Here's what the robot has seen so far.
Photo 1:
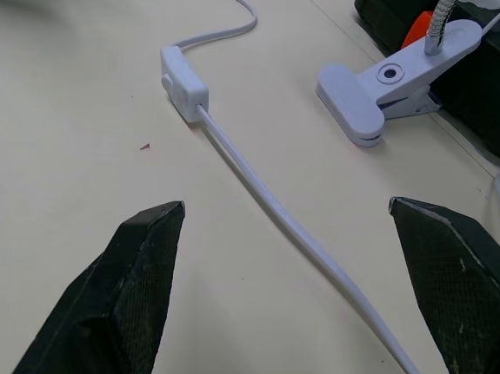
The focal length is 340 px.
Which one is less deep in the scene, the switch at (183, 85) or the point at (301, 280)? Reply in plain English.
The point at (301, 280), by the look of it.

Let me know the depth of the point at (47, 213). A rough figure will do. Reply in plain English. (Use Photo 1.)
Roughly 7in.

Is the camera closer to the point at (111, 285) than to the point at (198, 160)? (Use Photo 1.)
Yes

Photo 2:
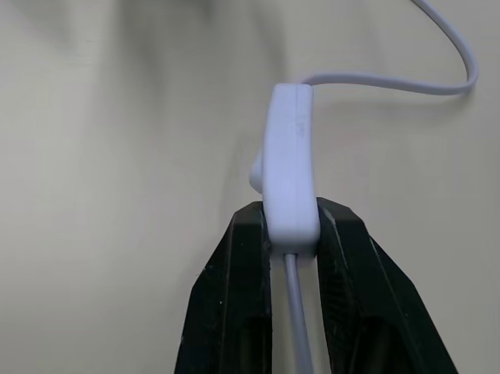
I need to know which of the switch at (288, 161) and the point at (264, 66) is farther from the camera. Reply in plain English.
The point at (264, 66).

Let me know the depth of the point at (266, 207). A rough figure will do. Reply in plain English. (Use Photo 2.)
It's roughly 3in from the lens.

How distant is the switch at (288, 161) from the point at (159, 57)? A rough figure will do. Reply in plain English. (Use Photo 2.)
5in or so.

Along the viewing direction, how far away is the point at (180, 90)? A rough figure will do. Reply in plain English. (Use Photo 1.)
Its depth is about 8in.

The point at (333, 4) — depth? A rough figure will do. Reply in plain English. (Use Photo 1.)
Somewhere near 16in.

